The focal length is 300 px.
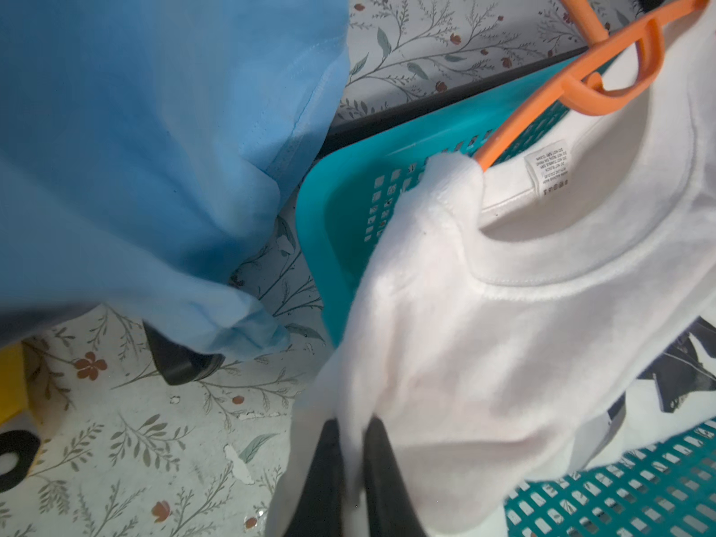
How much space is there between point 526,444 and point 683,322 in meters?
0.087

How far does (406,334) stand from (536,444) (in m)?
0.066

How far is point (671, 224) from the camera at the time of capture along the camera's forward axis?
133 mm

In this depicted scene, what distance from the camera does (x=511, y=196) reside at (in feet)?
0.512

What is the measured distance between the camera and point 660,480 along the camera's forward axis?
184 mm

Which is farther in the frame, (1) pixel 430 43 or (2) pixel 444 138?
(1) pixel 430 43

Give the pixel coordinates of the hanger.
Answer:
(602, 83)

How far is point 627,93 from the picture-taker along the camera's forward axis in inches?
5.04

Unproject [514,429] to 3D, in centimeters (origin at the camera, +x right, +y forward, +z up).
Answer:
(5.9, 11.2, -5.6)

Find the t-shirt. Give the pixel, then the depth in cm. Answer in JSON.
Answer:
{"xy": [509, 325], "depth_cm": 11.9}

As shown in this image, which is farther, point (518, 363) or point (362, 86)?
point (362, 86)

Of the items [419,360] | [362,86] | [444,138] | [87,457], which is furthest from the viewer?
[362,86]

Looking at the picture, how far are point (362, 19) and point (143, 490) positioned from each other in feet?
1.269

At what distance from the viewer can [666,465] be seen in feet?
0.617

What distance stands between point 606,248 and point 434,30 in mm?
252

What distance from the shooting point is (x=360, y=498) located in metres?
0.074

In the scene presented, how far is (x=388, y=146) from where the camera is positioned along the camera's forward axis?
0.148m

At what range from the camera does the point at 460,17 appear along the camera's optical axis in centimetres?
28.6

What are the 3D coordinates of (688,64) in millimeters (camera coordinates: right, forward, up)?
(164, 147, 95)
